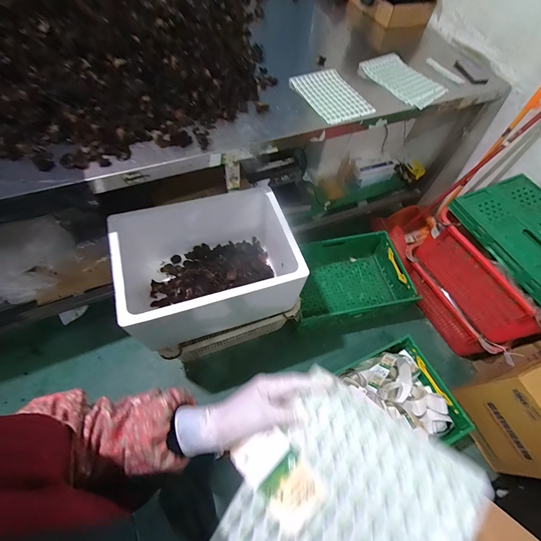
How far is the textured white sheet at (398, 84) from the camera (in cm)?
109.0
